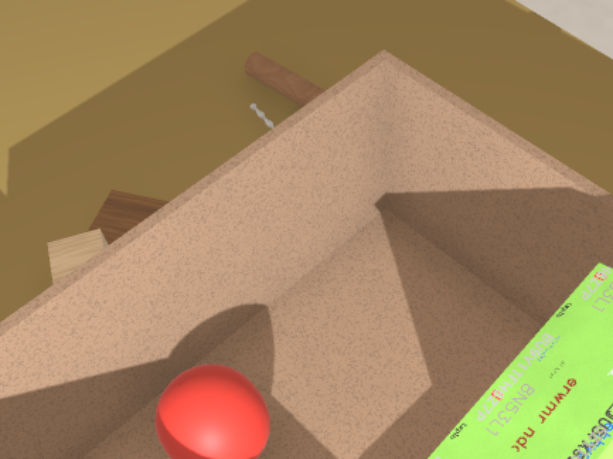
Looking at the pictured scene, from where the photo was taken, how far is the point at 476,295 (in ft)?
2.023

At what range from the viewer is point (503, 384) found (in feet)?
1.228

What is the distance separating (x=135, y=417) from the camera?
22.86 inches

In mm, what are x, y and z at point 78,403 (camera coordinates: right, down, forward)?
(-153, 117, 524)

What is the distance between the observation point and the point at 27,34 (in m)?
0.871

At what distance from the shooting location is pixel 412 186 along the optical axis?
0.619 metres

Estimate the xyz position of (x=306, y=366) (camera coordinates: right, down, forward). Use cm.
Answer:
(0.0, 10.6, 59.3)

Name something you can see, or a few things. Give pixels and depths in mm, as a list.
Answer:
- box (572, 445): 337 mm

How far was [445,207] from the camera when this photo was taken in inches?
23.63

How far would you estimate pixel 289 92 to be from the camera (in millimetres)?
758

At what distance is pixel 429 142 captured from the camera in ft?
1.847
